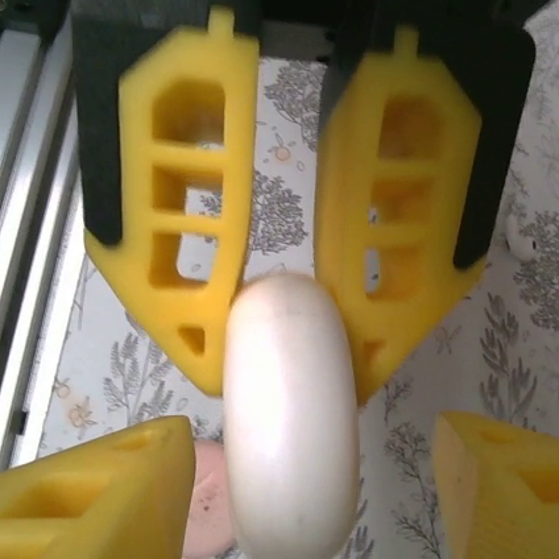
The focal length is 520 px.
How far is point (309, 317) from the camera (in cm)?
7.8
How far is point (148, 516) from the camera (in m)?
0.07
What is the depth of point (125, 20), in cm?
7.0
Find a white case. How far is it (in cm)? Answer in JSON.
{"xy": [292, 414], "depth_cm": 6.8}
